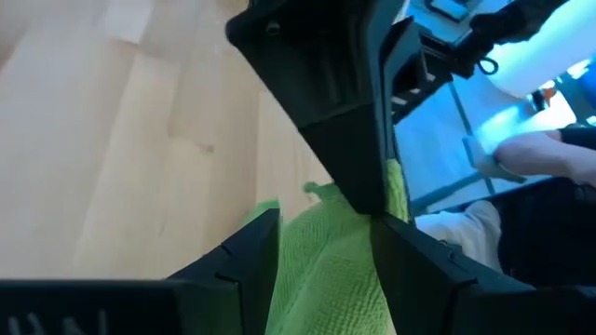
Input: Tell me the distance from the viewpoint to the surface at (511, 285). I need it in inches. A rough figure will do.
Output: Around 2 inches.
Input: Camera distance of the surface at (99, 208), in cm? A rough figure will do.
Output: Maybe 24 centimetres.
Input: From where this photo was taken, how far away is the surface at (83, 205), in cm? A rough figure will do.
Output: Approximately 24 centimetres.
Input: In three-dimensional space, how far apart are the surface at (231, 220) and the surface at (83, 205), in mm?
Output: Just about 119 millimetres.
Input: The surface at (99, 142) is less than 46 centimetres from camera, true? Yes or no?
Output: yes
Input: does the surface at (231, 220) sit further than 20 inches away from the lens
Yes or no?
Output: no
